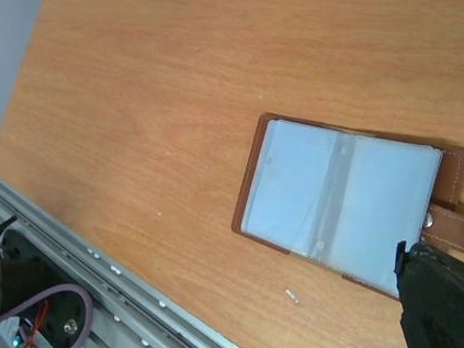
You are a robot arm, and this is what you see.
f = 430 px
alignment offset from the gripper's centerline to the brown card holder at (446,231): 151 mm to the right, 105 mm down
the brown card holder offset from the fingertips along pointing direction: 132 mm
